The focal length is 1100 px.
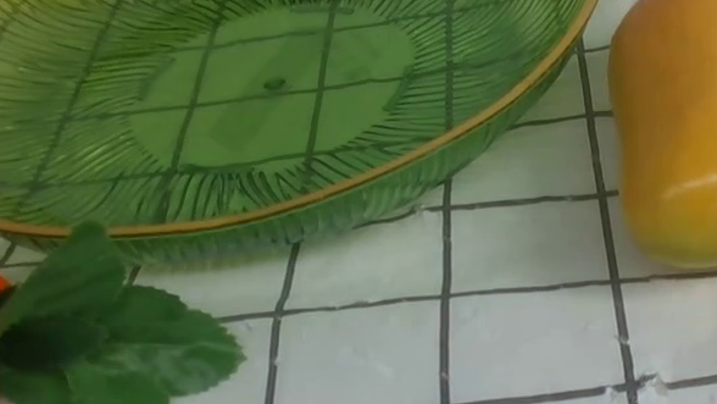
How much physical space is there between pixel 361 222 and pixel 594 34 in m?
0.129

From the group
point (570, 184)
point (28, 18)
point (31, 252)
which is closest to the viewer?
point (570, 184)

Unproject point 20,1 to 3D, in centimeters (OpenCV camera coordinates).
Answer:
(-13.2, -7.8, 46.5)

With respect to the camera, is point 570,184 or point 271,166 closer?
point 570,184

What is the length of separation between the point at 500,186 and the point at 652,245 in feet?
0.237

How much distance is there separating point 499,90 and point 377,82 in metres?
0.049

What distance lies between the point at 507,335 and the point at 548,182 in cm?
6.4

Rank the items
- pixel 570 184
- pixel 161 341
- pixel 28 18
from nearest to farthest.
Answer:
pixel 161 341, pixel 570 184, pixel 28 18

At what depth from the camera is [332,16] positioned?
1.480ft

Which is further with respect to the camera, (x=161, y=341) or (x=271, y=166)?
(x=271, y=166)

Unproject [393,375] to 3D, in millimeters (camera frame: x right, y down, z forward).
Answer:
(9, 46, 296)

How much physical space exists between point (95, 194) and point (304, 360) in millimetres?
120

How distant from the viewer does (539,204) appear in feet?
1.099

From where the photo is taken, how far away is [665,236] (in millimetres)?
280

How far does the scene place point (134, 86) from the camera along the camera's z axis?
43.9 cm

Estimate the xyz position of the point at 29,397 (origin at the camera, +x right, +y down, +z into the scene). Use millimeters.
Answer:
(-87, 52, 307)

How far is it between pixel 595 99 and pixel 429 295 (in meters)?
0.101

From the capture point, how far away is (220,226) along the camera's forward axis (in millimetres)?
306

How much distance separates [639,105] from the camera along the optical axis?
0.986 feet

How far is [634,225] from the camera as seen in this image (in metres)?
0.286

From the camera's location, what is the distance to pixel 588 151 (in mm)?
349

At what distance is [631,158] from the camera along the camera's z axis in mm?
293
